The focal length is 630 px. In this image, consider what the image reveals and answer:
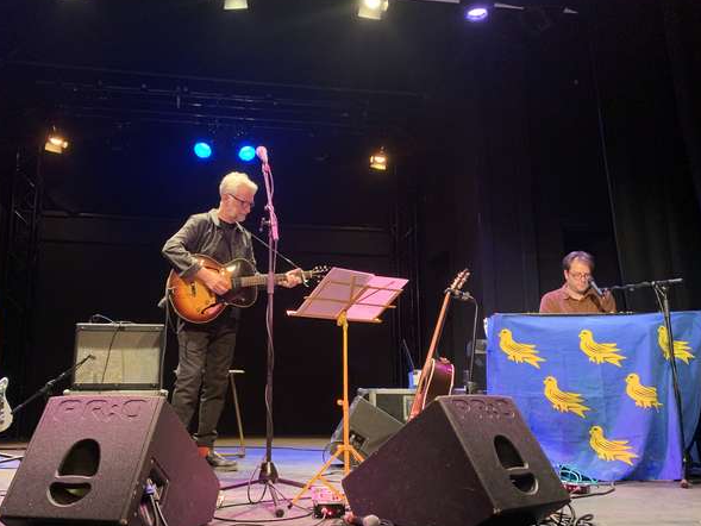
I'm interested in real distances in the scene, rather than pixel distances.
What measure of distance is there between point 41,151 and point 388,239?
197 inches

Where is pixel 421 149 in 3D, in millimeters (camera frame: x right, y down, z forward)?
(1004, -1607, 9026)

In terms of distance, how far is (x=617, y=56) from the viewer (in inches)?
220

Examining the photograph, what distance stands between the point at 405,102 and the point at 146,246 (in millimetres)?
4096

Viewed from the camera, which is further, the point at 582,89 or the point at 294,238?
the point at 294,238

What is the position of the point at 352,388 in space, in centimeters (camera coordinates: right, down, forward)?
(3, 181, 918)

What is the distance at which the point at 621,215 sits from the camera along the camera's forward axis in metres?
5.39

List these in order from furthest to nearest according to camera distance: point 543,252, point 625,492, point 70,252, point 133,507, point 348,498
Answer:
point 70,252 > point 543,252 > point 625,492 > point 348,498 > point 133,507

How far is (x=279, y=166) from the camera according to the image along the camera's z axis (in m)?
9.43

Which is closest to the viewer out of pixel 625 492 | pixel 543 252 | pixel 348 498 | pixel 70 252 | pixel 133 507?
pixel 133 507

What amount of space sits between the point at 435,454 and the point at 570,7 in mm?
5632

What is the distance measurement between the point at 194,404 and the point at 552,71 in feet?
18.5

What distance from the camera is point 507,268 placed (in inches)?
268

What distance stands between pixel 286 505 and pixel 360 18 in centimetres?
530

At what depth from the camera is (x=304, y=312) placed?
3348mm

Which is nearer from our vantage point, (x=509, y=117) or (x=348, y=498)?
(x=348, y=498)

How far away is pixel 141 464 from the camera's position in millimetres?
2086

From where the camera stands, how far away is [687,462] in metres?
3.97

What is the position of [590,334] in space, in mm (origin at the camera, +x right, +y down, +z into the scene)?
(1595, 479, 4301)

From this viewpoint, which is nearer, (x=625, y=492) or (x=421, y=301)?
(x=625, y=492)

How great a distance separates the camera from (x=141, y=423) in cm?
222

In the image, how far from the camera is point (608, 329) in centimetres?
430

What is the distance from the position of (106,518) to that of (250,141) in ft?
24.6
